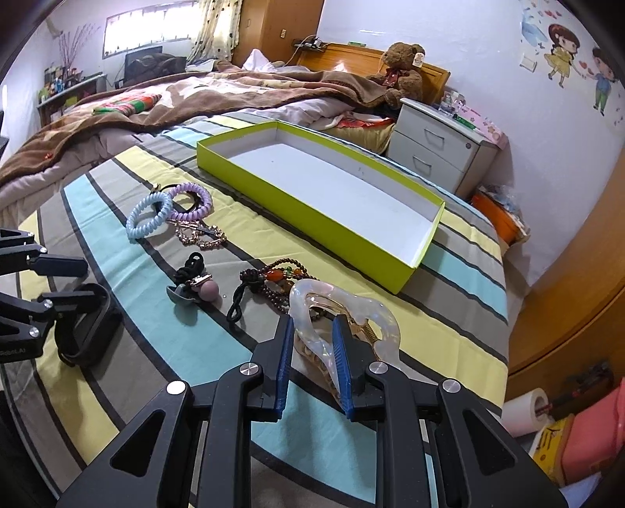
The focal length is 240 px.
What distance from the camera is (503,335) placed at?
17.8 cm

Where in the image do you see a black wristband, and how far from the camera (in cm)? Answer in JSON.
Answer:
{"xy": [113, 317], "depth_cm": 12.1}

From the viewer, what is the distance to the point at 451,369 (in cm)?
15.0

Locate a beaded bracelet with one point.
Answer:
(274, 274)

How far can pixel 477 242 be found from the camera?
0.897 ft

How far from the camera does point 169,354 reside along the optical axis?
12.5 centimetres

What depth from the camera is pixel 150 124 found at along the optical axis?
1.549ft

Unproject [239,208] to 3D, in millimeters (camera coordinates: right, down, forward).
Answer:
(-70, -53, 225)

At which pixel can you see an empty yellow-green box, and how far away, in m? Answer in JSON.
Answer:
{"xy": [313, 219], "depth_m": 0.196}

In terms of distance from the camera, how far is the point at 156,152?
0.285m

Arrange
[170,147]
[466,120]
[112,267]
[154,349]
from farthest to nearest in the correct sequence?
1. [466,120]
2. [170,147]
3. [112,267]
4. [154,349]

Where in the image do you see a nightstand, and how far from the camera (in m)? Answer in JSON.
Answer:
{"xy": [441, 152], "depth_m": 0.804}

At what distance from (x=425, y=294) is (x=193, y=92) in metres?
1.072

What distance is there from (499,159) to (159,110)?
5.057 feet

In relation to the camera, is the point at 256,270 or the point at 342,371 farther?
the point at 256,270

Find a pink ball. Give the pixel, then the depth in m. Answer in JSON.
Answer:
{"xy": [209, 291], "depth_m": 0.150}

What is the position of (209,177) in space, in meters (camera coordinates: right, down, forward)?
(-0.121, -0.101, 0.256)

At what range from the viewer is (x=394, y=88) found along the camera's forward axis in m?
0.924

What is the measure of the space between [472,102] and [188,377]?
1575 mm

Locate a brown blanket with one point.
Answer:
[234,94]

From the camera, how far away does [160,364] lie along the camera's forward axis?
0.392 feet

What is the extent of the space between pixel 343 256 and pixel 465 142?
88.2 cm

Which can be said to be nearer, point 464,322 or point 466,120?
point 464,322
